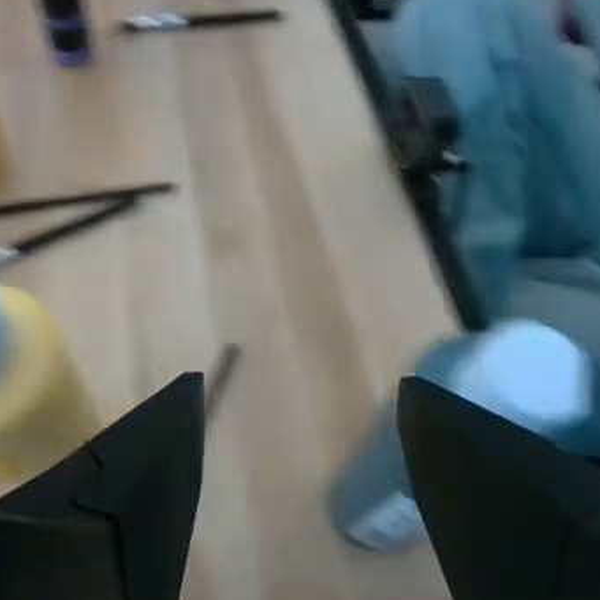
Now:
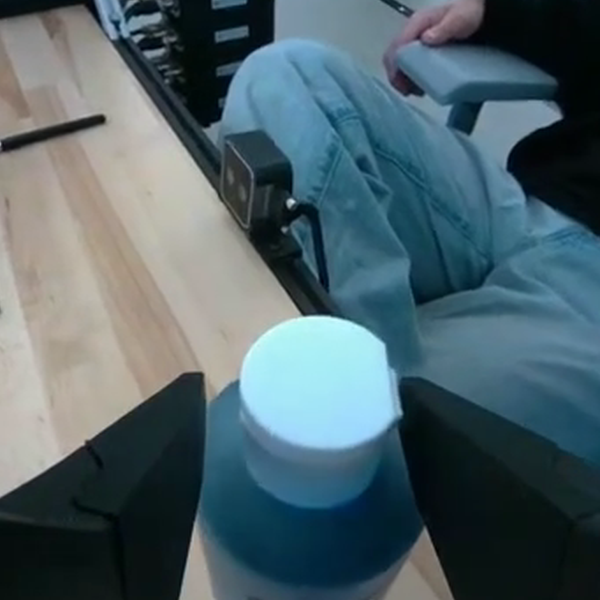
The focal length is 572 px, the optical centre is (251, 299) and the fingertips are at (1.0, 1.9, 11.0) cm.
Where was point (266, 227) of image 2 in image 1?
[418, 171]
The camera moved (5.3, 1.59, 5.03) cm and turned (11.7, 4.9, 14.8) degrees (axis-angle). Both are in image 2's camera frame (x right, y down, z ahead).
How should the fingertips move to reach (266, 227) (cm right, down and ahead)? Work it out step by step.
Same point in image 1: (418, 171)
Lens distortion: small
With the camera's turn undone = (418, 171) rotated by (-11.7, -4.9, -14.8) degrees = (341, 260)
Shift in x = 341 − 266 = 75 px
Pixels from centre = 341 − 251 = 90 px
Depth = (focal length × move right − pixels from centre × move ahead) ÷ shift = (572 × 5.3 − 90 × 5.03) ÷ 75 = (3031.6 − 452.7) ÷ 75 = 2578.9 ÷ 75 = 34.4 cm
Right of the camera = (x − centre x) × depth ÷ focal length = (266 − 251) × 34.4 ÷ 572 = 0.9 cm
Down from the camera = (y − centre y) × depth ÷ focal length = (227 − 299) × 34.4 ÷ 572 = -4.3 cm
From the fingertips = (right, down, depth) − fingertips = (0.9, -4.3, 34.4) − (1.0, 1.9, 11.0) = (-0.1, -6.2, 23.4) cm
If I closed now, would that point be between the fingertips? no
